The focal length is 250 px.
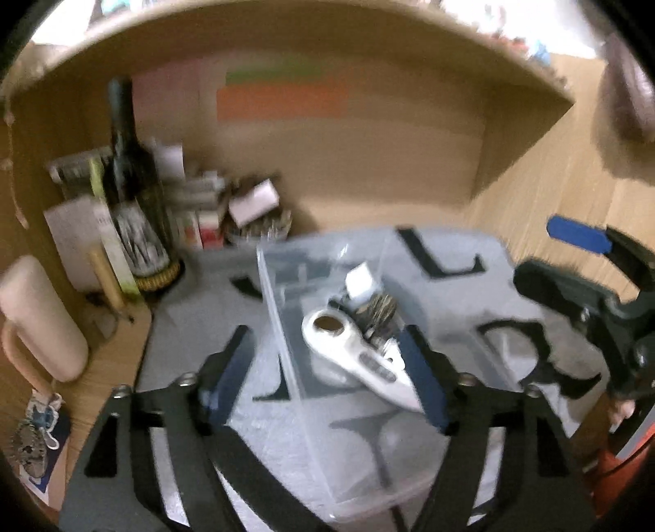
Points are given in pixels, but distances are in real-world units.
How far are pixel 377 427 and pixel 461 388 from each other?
0.520ft

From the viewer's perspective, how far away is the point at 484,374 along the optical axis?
0.227 metres

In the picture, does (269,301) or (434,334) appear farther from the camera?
(434,334)

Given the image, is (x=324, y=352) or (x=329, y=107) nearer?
(x=324, y=352)

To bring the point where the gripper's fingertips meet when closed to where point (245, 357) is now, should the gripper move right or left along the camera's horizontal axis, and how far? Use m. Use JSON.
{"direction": "left", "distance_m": 0.033}

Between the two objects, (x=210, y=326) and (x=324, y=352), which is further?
(x=210, y=326)

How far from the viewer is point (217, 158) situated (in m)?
0.361

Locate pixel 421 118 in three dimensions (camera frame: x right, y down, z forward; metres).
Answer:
(0.173, -0.274, 0.386)

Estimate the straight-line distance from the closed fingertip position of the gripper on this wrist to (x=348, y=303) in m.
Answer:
0.166

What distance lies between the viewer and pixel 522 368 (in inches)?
8.83

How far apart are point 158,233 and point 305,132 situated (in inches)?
10.86

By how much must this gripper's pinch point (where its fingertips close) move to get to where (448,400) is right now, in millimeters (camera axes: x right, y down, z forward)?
(37, 5, -69)

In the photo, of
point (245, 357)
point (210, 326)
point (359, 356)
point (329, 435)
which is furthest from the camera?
point (210, 326)

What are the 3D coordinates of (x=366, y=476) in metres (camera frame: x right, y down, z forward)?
(0.031, 0.169, 0.148)

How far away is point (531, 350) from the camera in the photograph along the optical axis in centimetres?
24.5

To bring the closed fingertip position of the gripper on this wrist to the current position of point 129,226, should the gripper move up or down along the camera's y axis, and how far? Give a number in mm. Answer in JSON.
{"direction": "up", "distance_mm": 76}

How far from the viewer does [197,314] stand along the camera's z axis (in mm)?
272

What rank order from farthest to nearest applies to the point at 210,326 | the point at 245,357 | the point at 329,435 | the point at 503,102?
1. the point at 503,102
2. the point at 210,326
3. the point at 329,435
4. the point at 245,357

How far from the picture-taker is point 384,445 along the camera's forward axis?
0.563ft

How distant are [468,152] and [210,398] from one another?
1.906 feet

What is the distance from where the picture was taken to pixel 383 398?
0.209 meters

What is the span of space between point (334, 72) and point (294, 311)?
0.368 meters

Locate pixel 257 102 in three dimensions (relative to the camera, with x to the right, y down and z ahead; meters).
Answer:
(-0.110, -0.257, 0.323)

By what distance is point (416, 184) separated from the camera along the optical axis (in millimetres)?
467

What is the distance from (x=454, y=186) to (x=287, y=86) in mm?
396

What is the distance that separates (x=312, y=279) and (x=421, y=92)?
0.384 metres

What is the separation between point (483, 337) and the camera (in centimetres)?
27.2
